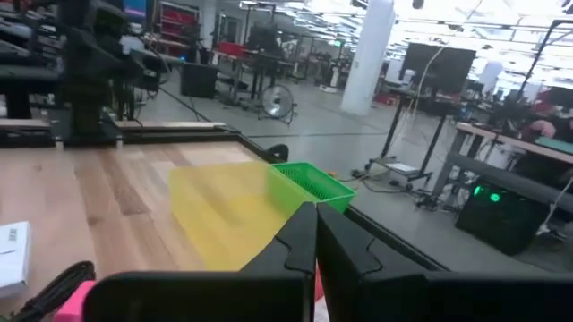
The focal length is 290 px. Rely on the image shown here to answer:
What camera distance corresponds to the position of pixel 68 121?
2.153 feet

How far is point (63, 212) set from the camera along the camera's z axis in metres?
0.408

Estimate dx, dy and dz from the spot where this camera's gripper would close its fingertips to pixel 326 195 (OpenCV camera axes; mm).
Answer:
(67, 45, 478)

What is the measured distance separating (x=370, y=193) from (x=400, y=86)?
1108 millimetres

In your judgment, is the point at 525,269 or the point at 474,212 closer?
the point at 525,269

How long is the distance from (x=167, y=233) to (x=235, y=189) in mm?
158

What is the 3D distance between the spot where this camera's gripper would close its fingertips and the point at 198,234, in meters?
0.358

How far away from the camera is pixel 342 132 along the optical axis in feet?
14.167

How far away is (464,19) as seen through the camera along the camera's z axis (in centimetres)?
366.3

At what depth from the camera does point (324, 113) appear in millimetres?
4784

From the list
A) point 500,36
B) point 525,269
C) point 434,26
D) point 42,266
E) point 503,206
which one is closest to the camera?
point 42,266

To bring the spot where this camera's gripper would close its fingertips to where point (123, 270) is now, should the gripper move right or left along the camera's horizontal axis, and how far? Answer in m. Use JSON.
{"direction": "left", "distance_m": 0.208}

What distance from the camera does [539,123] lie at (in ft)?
7.133

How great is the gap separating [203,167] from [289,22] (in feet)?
14.871

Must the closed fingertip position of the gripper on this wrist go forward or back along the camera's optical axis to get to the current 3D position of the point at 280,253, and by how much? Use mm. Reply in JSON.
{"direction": "back", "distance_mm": 43}

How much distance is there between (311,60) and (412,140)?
203.8 centimetres

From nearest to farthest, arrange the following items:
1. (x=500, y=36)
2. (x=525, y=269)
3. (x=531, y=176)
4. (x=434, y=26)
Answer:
1. (x=525, y=269)
2. (x=531, y=176)
3. (x=500, y=36)
4. (x=434, y=26)

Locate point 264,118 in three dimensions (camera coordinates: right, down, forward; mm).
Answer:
(-352, -680, 4367)

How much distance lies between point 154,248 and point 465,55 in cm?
289.7

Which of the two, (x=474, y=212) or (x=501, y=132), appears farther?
(x=474, y=212)

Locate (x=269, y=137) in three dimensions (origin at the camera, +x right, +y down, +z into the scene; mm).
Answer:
(-235, -329, 3614)

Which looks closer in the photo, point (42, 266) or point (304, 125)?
point (42, 266)

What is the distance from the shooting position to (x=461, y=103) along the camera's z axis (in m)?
2.700

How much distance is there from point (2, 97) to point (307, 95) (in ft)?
14.253

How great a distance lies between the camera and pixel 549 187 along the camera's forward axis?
7.503 ft

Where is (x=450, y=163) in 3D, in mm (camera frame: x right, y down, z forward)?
(1537, -5, 2728)

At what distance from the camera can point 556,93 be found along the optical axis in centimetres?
235.6
